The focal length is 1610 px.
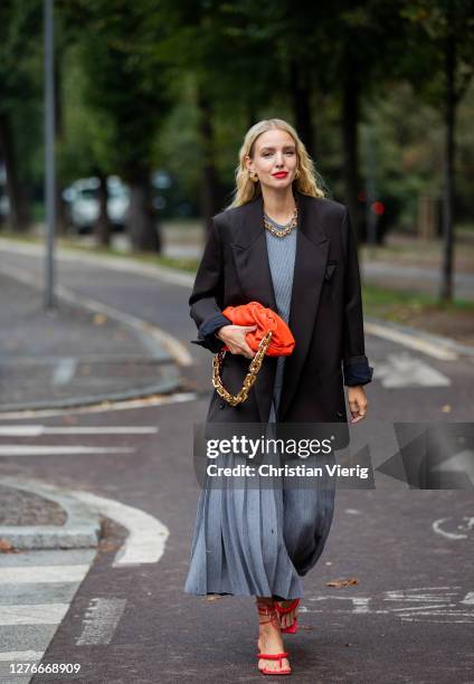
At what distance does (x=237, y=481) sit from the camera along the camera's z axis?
5.64m

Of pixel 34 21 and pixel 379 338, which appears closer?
pixel 379 338

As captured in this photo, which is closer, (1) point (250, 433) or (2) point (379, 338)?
(1) point (250, 433)

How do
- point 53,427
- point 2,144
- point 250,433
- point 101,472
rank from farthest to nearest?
point 2,144 > point 53,427 > point 101,472 > point 250,433

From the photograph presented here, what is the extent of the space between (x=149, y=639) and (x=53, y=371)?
10.7 metres

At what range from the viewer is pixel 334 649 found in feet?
19.8

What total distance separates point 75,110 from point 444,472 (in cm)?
4215

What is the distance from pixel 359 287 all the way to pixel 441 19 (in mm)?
14233

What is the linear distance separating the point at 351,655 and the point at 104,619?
45.4 inches

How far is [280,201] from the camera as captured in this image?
5793mm

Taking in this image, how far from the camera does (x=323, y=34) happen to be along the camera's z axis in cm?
2441

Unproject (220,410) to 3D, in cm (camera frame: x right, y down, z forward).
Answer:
(-6, 24, 573)

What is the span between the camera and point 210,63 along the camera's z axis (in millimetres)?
28594

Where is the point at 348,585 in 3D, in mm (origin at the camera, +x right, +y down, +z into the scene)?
(497, 1087, 7219)

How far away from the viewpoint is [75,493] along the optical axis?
32.1 feet

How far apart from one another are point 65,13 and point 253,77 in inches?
465

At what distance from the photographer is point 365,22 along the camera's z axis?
912 inches

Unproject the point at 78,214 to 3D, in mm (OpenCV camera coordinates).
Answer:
(-6628, -5363, 67625)

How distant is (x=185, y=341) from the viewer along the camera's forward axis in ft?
65.6

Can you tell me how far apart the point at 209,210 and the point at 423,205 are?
19.9 metres

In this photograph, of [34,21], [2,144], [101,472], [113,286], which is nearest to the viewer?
[101,472]

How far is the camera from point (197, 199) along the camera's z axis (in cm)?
7781
